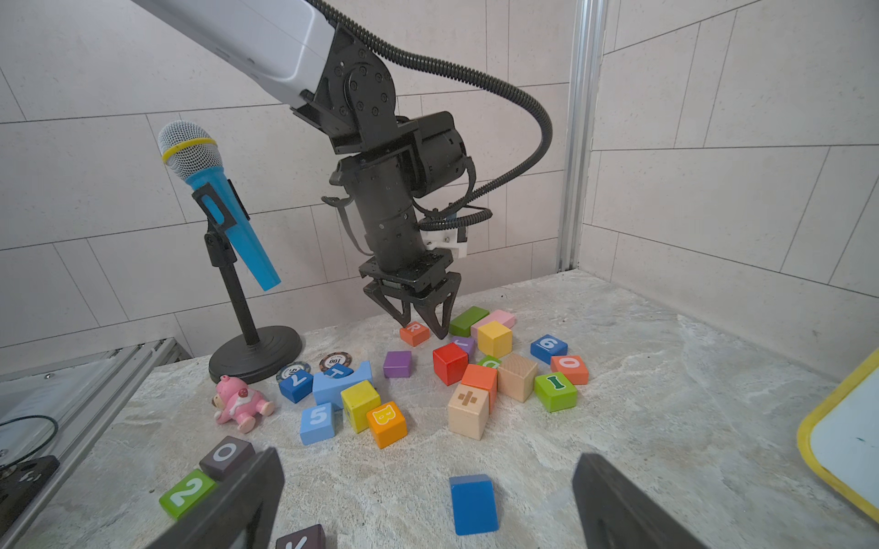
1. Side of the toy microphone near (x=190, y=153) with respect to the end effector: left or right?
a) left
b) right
a
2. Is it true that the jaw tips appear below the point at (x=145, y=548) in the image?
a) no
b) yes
a
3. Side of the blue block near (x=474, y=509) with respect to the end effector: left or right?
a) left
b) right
b
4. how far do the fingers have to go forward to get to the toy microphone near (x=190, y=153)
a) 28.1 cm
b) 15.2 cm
a
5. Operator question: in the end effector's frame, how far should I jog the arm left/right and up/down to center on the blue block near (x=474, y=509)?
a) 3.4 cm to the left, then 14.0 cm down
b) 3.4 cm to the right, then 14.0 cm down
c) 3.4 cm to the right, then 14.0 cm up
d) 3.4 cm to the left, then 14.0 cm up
b
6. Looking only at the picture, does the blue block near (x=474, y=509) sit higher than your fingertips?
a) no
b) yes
a
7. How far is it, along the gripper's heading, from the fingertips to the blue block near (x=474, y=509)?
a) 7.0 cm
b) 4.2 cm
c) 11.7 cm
a
